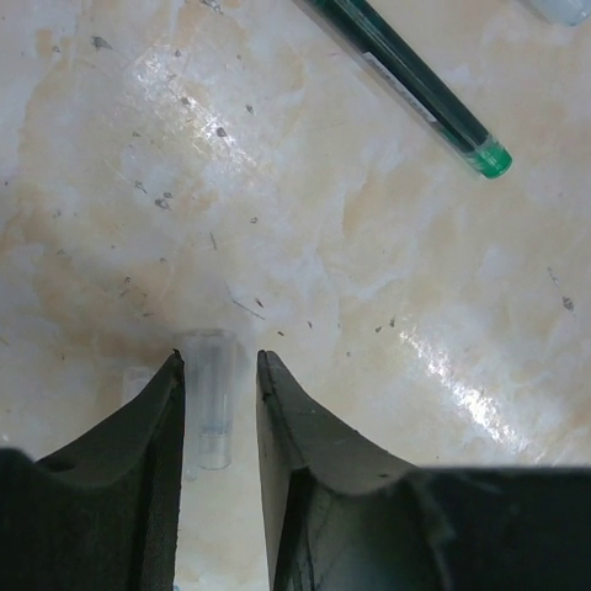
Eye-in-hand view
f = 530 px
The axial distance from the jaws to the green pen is 6.1 cm.
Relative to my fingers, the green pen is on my right.
